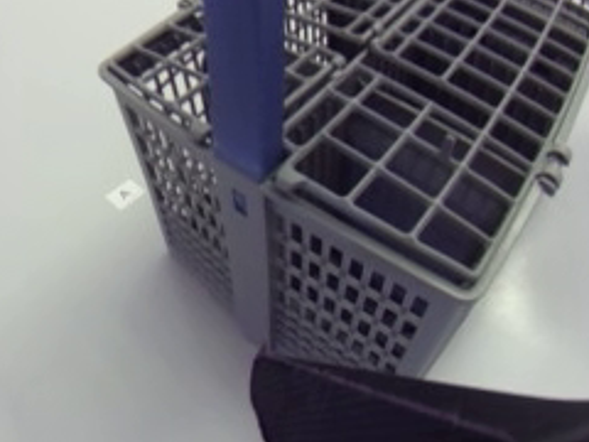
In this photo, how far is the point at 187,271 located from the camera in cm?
27.0

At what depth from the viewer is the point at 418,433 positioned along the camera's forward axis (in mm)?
65

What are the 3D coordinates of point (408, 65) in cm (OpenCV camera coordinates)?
(4.0, -4.9, 17.7)

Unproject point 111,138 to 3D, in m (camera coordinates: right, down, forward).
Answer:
(-0.112, -0.052, 0.329)

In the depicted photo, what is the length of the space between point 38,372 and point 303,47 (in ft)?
0.610

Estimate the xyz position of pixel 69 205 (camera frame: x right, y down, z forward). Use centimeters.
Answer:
(-12.6, -0.9, 29.6)

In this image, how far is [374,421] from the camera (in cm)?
7.4

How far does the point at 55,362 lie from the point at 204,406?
0.076 meters

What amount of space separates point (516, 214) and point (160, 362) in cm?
16.8

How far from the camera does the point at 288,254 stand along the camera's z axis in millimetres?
170

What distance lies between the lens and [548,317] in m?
0.261

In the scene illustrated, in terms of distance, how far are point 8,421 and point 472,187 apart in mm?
215

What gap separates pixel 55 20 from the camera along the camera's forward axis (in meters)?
0.418

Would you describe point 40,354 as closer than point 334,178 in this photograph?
No

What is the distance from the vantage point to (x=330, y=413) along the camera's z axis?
0.084 metres

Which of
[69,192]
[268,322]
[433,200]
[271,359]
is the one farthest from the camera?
[69,192]

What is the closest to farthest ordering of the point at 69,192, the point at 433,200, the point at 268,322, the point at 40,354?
the point at 433,200
the point at 268,322
the point at 40,354
the point at 69,192

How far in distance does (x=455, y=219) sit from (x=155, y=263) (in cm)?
17.5

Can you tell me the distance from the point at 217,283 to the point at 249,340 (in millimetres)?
30

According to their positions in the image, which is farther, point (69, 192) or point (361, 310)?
point (69, 192)

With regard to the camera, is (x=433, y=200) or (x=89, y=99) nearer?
(x=433, y=200)

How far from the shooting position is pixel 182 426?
8.86 inches

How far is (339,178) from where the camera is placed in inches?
6.21
